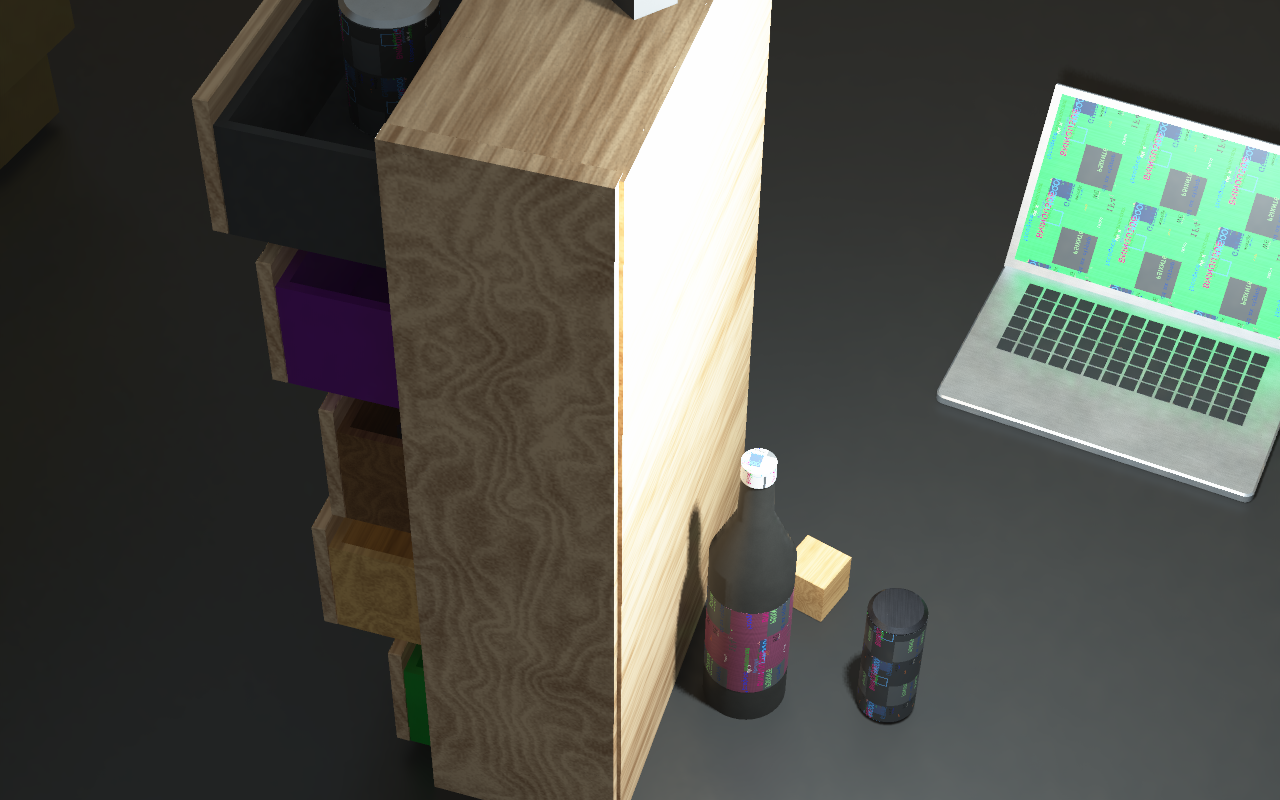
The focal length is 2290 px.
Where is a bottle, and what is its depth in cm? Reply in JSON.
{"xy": [749, 599], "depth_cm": 195.7}
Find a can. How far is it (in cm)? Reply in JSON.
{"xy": [384, 53], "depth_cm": 166.3}
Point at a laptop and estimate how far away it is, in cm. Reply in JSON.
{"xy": [1138, 297], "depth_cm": 245.1}
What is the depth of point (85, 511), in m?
2.247
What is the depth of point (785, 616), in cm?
199.5
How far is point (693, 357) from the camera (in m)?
1.842
